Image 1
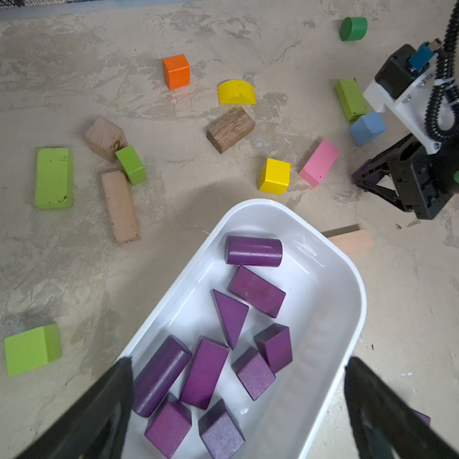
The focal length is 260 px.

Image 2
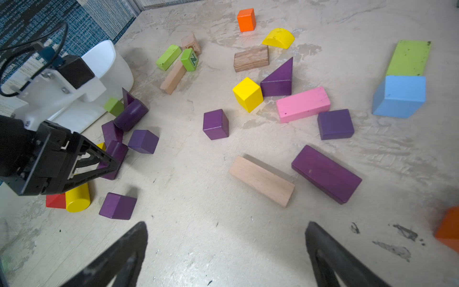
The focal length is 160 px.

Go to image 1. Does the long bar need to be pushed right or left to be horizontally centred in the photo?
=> right
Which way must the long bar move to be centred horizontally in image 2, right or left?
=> left
